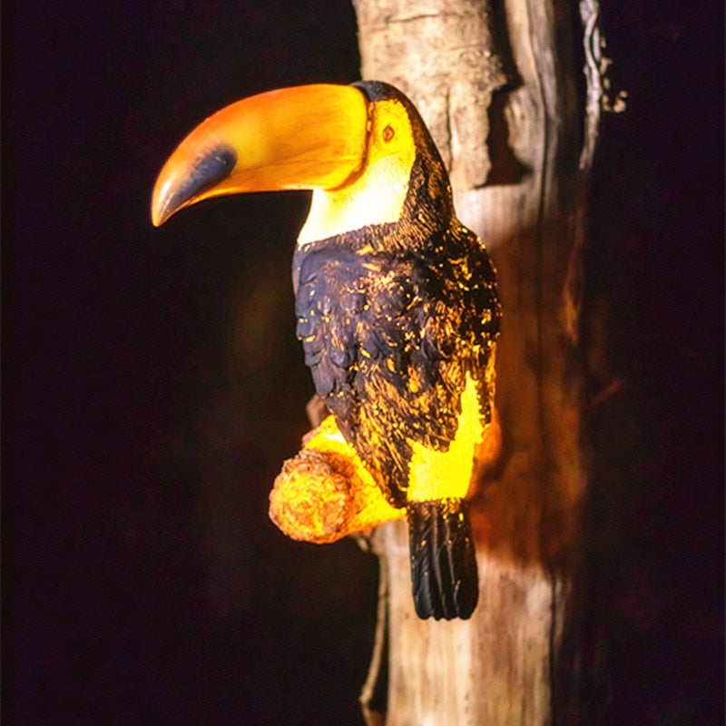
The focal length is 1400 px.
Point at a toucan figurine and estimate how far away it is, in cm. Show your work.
Pixel: (373, 295)
Endpoints: (293, 88), (475, 603)
Span in the image = sqrt((475 - 293)^2 + (603 - 88)^2) = 546 px
Physical span: about 34.0 cm
Distance = focal length * physical span / span in the image = 1400 * 34.0 / 546 = 87.2 cm
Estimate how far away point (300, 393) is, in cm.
112.5
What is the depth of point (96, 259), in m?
1.029
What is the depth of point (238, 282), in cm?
108.7
